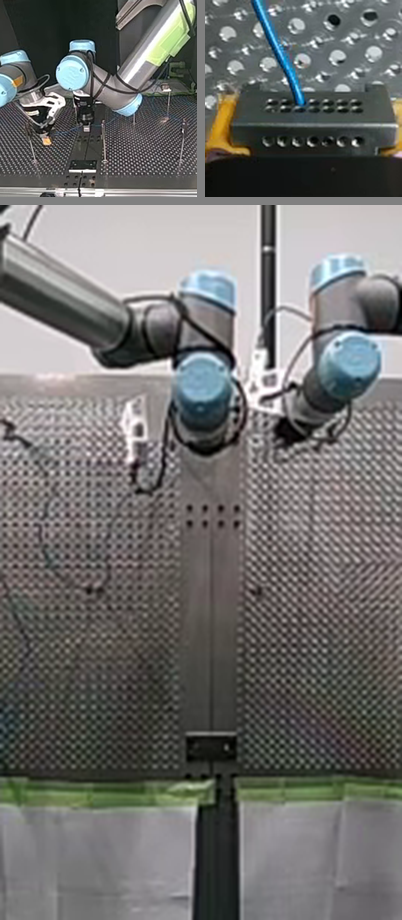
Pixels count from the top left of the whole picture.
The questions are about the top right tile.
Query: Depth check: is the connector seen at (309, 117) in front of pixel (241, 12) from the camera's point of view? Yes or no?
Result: yes
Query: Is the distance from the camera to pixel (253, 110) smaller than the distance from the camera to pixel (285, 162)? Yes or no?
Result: no
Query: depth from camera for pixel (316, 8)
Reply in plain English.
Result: From the viewpoint of this photo, pixel (316, 8) is 24 centimeters away.
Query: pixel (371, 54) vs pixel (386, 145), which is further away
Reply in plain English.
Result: Of pixel (371, 54) and pixel (386, 145), the camera is farther from pixel (371, 54).
